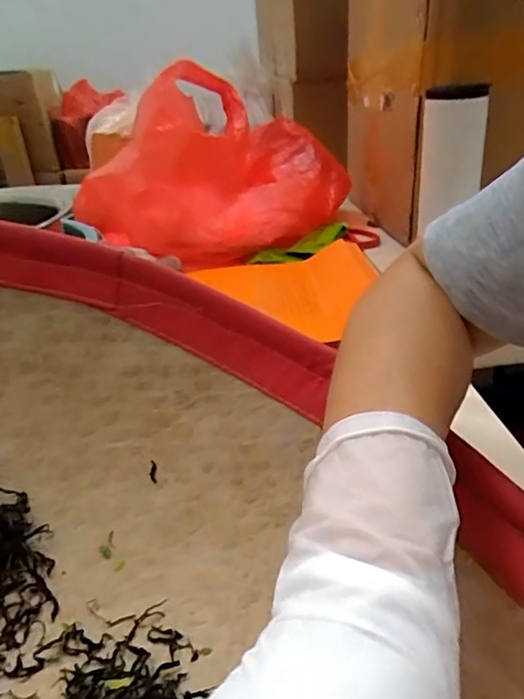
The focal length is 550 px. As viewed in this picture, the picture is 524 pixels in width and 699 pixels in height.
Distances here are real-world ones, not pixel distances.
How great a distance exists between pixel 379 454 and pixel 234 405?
17.3 cm

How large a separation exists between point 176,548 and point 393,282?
0.21 m

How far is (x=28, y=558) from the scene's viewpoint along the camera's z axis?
33.8cm

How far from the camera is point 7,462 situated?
37.4 centimetres

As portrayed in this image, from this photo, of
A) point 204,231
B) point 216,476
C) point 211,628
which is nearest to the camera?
point 211,628

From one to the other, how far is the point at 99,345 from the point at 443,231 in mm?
239

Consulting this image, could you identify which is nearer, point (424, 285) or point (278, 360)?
point (424, 285)

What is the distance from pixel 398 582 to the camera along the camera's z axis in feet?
0.56

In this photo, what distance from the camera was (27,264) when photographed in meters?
0.38

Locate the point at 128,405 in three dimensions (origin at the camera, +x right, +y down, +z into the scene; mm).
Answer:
(-93, 39, 386)

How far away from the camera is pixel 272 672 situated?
0.16 metres

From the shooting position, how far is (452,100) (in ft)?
2.04

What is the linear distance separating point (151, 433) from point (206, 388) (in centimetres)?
4.9

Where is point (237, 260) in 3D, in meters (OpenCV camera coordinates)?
(-0.035, -0.126, 0.789)

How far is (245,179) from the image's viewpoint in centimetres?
86.9

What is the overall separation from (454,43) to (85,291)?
556 mm

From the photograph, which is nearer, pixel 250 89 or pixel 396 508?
pixel 396 508

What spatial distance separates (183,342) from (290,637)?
0.25 m

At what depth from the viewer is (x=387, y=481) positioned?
0.21 m

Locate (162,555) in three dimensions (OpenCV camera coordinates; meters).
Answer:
(-0.060, 0.125, 0.336)

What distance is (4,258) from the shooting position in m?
0.38

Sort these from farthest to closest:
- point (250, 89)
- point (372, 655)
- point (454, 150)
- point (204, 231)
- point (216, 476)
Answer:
point (250, 89), point (204, 231), point (454, 150), point (216, 476), point (372, 655)

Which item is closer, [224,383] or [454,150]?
[224,383]
